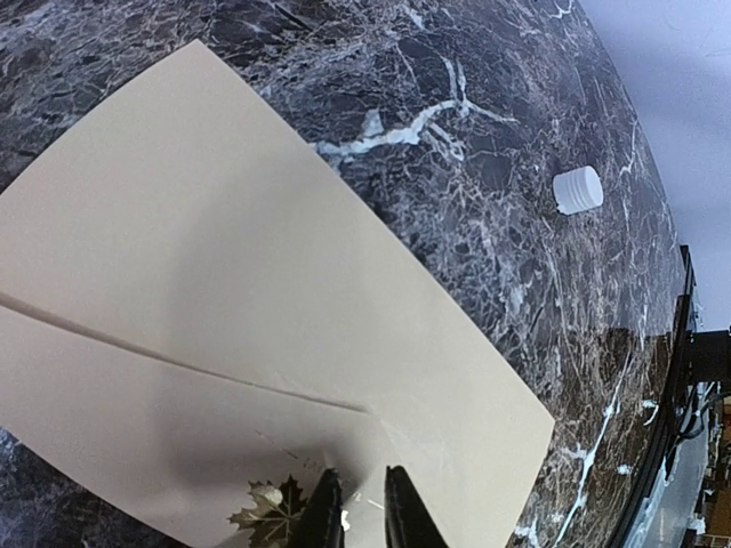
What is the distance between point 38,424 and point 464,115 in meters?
0.186

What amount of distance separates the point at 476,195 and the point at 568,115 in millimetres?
148

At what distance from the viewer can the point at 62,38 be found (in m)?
0.074

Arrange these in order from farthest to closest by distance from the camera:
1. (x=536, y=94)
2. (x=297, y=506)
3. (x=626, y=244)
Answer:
(x=626, y=244) > (x=536, y=94) > (x=297, y=506)

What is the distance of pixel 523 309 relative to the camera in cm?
16.5

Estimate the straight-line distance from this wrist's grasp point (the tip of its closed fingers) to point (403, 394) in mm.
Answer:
33

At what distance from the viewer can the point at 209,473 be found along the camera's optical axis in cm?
8.4

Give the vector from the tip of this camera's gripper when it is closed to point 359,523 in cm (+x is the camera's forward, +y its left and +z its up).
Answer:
(1.1, 0.1, -2.2)

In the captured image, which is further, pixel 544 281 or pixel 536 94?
pixel 536 94

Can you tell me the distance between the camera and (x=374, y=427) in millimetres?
111

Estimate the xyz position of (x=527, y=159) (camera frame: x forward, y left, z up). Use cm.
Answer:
(18.6, -9.0, 6.1)

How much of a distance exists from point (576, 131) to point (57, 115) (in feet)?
0.948

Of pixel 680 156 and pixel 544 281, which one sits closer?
pixel 544 281

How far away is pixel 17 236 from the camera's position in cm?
6.6

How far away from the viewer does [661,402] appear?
302 millimetres

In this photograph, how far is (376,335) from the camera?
0.115m

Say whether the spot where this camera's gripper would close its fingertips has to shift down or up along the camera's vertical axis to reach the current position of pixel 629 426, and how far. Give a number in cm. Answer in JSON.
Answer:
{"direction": "down", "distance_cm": 6.4}

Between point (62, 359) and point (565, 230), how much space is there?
9.04 inches

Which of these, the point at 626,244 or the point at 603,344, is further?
the point at 626,244

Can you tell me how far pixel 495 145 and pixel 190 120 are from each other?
136 millimetres

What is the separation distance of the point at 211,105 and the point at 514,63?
188mm

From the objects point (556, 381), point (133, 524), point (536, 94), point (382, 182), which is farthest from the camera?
point (536, 94)

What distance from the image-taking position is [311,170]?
113mm

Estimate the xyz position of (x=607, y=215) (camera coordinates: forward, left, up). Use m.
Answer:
(0.245, -0.184, 0.044)

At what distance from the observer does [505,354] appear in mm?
154

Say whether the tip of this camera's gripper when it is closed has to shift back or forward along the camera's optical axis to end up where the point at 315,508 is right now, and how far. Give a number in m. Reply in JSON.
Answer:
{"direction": "back", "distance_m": 0.020}

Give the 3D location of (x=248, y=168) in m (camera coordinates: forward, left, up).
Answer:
(0.102, 0.029, 0.029)
